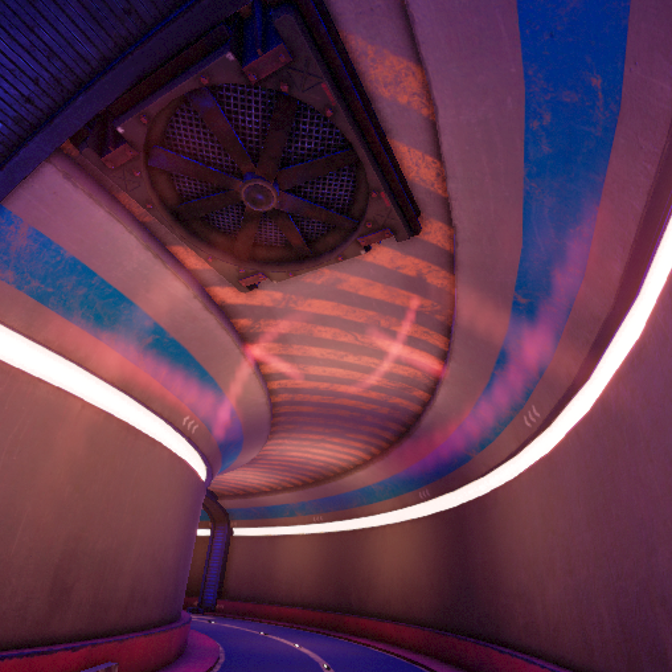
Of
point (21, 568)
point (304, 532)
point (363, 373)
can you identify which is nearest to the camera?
point (21, 568)

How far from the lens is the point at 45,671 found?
9882 mm

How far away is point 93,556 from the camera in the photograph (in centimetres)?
1234

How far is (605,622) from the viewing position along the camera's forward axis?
1046 centimetres

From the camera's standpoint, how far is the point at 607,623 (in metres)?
10.3

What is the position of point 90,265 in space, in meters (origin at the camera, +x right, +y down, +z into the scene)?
(-6.63, -1.88, 11.46)

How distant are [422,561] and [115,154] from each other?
27.4 meters

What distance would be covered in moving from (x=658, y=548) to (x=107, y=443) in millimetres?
14514

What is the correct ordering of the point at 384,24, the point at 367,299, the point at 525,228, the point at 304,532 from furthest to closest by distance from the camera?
the point at 304,532, the point at 367,299, the point at 525,228, the point at 384,24

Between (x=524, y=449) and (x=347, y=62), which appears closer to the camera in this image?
(x=347, y=62)

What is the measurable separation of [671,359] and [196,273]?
1199cm

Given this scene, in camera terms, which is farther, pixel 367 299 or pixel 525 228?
pixel 367 299

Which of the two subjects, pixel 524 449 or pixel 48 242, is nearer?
pixel 48 242

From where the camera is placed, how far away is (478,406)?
17969 millimetres

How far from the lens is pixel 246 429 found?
22.8 meters

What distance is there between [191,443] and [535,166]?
17.0 meters

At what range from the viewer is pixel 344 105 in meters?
8.03

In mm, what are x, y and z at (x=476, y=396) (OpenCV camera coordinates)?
(5782, 2522, 17370)

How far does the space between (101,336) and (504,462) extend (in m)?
16.8

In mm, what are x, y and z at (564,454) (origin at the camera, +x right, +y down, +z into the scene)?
(7092, 3718, 13079)

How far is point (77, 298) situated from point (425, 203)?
9761mm

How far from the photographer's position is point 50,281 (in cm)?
1114

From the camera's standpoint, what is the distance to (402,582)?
28235 mm
